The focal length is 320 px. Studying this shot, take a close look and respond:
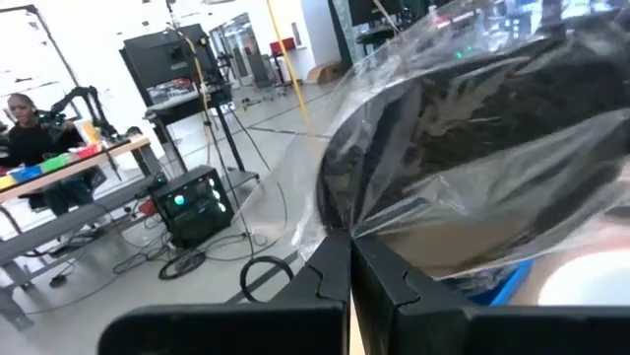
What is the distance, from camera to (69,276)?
2.44 m

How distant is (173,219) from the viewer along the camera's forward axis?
2.24 m

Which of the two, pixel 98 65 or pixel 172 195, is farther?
pixel 98 65

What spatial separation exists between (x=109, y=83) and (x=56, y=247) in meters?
1.80

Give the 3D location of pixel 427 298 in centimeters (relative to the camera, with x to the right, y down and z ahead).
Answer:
(2.1, 2.2, 6.0)

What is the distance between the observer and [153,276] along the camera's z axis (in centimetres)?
213.6

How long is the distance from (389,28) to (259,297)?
146.07 inches

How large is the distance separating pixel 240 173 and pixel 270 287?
157.0 cm

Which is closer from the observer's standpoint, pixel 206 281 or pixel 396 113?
pixel 396 113

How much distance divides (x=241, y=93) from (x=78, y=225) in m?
4.41

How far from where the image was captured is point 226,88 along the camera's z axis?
254.7cm

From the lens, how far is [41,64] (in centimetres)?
254.0

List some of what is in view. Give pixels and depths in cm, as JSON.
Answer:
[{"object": "distant bench", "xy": [69, 170], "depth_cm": 198.5}]

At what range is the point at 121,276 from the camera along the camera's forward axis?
7.360ft

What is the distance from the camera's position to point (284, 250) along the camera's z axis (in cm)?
200.3

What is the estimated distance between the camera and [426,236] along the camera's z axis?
0.361 feet

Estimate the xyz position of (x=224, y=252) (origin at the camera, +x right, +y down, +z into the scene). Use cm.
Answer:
(-62.7, 48.8, 215.6)

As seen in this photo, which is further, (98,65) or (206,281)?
(98,65)
